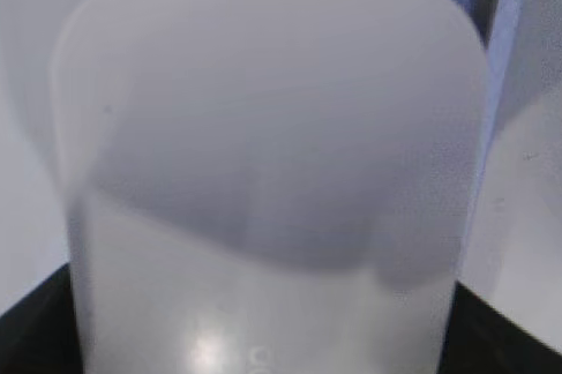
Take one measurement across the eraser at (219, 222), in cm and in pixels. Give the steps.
Physical size ~ 6.4 cm
Edge pixels: (68, 222), (464, 222)
Size in pixels = 464 - 68 = 396 px
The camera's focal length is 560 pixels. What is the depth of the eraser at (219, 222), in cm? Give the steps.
Depth = focal length * physical size / size in pixels = 560 * 6.4 / 396 = 9.1 cm
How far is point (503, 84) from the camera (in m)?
0.121
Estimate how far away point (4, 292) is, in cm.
14.0
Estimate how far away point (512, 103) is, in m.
0.123
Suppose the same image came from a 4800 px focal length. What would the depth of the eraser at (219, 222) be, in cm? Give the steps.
Depth = focal length * physical size / size in pixels = 4800 * 6.4 / 396 = 77.6 cm
